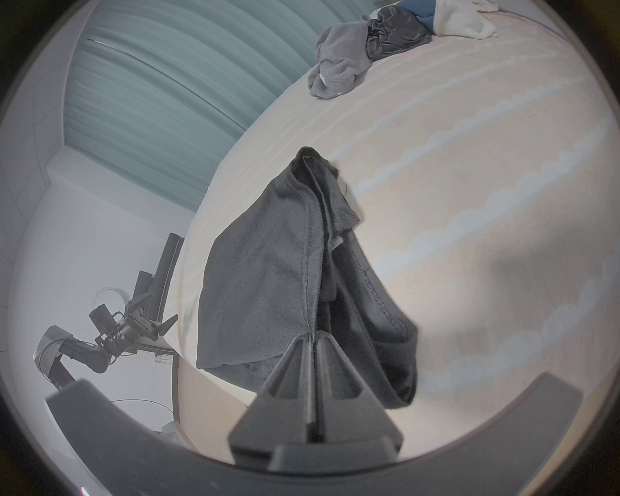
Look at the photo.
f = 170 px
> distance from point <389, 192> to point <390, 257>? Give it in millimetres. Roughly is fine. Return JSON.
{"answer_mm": 54}
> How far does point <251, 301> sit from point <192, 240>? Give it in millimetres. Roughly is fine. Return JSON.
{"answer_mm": 691}
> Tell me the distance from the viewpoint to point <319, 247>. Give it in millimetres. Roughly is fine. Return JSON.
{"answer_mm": 124}
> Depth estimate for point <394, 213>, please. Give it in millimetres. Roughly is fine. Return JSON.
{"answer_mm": 113}
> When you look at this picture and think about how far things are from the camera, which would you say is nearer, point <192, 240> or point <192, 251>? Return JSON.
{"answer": "point <192, 251>"}
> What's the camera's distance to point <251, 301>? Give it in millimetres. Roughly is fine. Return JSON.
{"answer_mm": 167}
